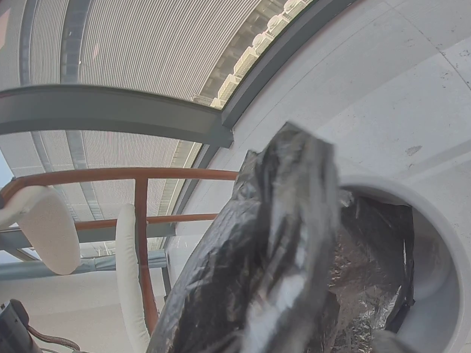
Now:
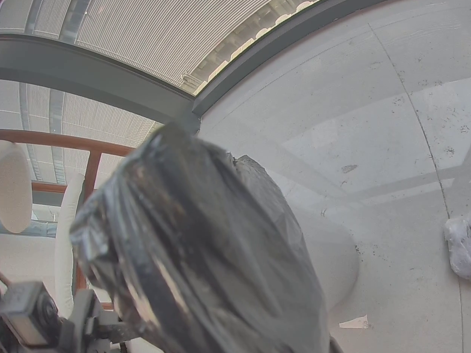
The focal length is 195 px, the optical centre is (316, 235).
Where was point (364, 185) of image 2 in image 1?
[433, 165]
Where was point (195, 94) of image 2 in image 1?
[220, 107]
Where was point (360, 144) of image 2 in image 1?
[418, 124]
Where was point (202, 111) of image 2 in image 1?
[233, 123]
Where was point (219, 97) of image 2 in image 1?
[246, 105]
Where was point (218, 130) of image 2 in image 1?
[255, 137]
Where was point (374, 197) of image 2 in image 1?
[446, 175]
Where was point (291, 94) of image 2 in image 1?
[328, 86]
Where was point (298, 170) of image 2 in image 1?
[358, 161]
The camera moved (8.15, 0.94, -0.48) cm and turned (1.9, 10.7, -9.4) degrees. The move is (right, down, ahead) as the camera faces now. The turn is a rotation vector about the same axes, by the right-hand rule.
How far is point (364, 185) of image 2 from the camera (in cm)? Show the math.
Same point in image 1: (433, 165)
Lens distortion: too large to triangulate
Estimated depth ≈ 36.9 cm
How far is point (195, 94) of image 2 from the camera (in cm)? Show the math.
Same point in image 1: (220, 107)
Lens distortion: too large to triangulate
Estimated depth ≈ 65.7 cm
